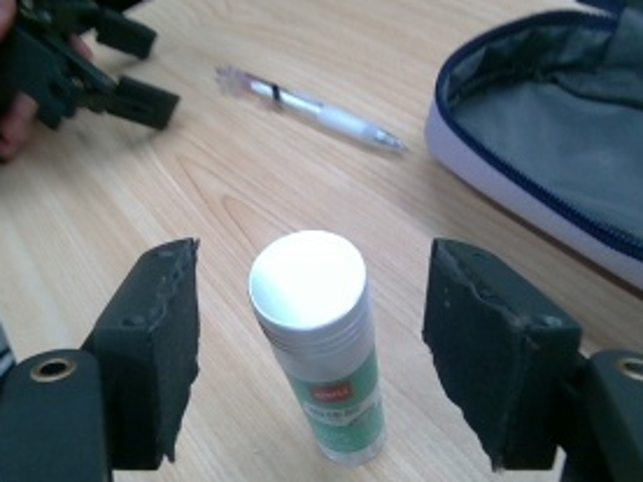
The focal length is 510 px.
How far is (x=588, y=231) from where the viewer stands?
175 mm

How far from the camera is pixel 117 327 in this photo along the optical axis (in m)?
0.068

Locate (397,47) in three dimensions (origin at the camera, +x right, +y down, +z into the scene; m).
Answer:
(0.047, -0.122, 0.327)

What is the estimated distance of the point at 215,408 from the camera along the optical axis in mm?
194

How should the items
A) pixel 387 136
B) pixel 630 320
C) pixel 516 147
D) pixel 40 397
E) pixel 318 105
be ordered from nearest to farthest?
pixel 40 397, pixel 630 320, pixel 516 147, pixel 387 136, pixel 318 105

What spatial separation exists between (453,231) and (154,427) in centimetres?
18.2

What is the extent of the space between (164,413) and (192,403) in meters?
0.133

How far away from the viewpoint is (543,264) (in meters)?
0.213

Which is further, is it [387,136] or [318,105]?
[318,105]

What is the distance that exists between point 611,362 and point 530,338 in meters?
0.011

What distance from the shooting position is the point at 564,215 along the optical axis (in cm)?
17.9

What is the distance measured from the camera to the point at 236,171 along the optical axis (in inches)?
10.93

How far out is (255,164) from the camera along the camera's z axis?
279 mm

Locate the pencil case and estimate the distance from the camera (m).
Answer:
[620,143], 0.236 m

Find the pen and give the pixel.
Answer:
(308, 108)

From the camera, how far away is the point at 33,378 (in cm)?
6.2

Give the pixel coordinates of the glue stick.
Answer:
[315, 343]

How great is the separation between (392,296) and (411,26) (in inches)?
8.21

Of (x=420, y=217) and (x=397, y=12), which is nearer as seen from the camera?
(x=420, y=217)

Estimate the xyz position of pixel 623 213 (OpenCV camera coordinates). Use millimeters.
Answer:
(116, -11, 207)
